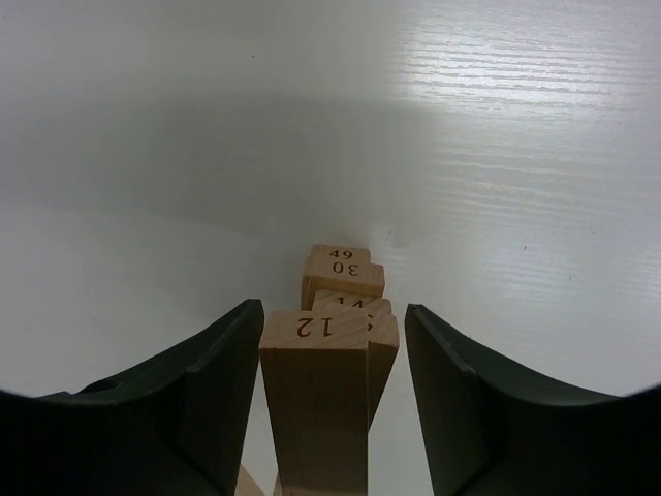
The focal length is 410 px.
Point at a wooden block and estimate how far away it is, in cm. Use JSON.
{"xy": [313, 351], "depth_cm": 9.1}
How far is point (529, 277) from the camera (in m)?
0.178
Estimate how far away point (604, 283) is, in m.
0.177
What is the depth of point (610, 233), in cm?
16.6
